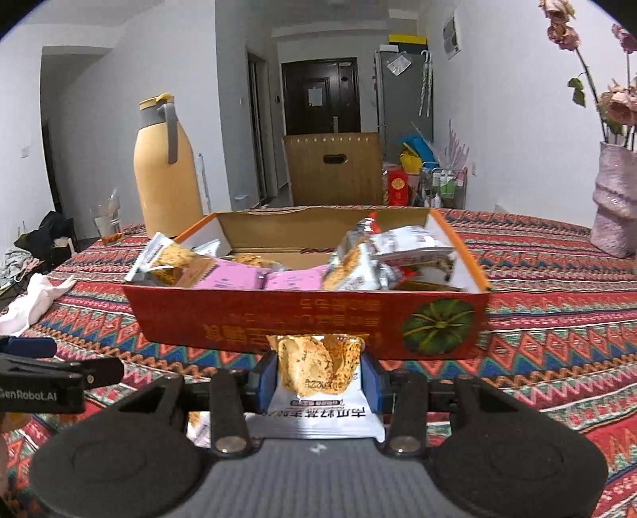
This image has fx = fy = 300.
Who's farther from the camera here, the snack packet near [315, 378] or the red cardboard box near [278, 319]?
red cardboard box
Range to point [434, 100]? Measure in mm. A rough figure will do. Number only.
2244
Let me know the depth of point [139, 341]. Measure in mm. A rough figure will do. Number only.
273
Give me the range from the camera to point [79, 274]. Measure in mm. A rough figure will do. Number only.
444
More than 200 millimeters between the camera and point [374, 207]?
Yes
camera to point [361, 46] distance pls
Measure in mm. A rough figure will do. Number only.
3344
How far off is point [122, 174] from whoever took this picture? Measure in mm. A rough figure will do. Number only.
2599
